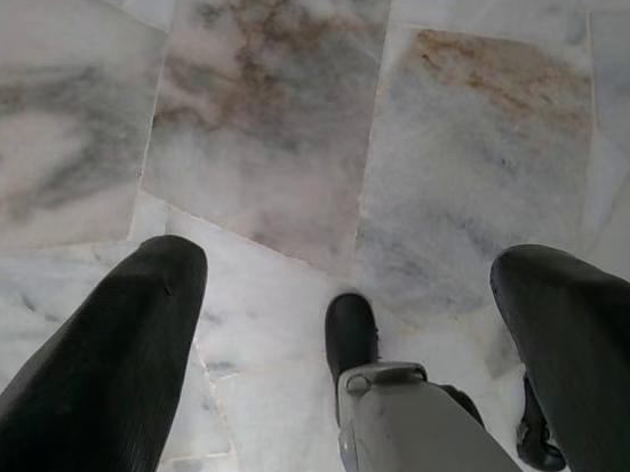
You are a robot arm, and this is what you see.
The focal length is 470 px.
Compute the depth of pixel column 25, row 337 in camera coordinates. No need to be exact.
26 in
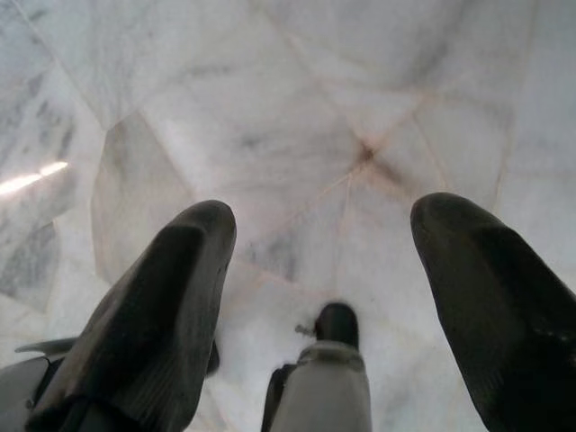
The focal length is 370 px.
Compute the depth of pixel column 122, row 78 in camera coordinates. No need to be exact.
30 in
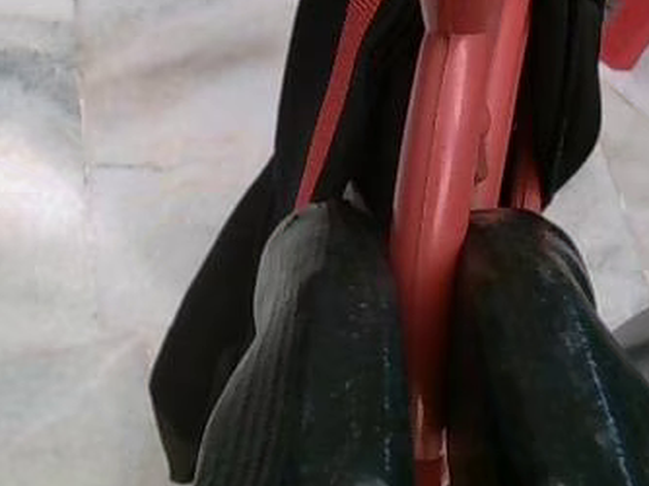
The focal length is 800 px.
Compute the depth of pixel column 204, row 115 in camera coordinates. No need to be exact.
36 in
